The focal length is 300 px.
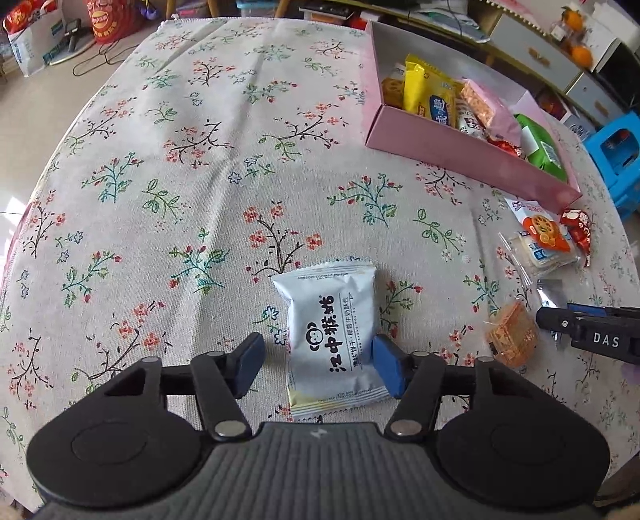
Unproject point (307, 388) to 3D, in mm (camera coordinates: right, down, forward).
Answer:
(-5, 61, 149)

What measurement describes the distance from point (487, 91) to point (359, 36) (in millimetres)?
196

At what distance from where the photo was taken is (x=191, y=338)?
155 millimetres

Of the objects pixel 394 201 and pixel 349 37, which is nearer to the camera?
pixel 394 201

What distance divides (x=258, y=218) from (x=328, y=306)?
7.6 cm

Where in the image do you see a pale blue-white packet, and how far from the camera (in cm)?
(334,334), 15.3 cm

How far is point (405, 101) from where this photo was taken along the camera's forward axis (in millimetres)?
217

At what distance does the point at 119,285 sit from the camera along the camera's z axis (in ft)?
0.520

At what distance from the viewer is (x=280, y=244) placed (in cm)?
18.5

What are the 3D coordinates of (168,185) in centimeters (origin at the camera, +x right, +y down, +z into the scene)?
(-10.5, -6.2, 18.7)

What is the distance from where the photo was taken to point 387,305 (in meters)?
0.181

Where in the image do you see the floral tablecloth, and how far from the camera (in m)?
[180,180], 0.189 m

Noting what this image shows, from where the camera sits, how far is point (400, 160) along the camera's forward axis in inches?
8.93

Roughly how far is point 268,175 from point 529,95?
1.279ft

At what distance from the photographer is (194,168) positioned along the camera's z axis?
0.634 feet

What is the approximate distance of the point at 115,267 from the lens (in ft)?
0.532

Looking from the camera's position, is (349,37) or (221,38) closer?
(221,38)

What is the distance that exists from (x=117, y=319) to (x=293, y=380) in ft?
0.370

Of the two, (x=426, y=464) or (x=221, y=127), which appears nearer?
(x=426, y=464)
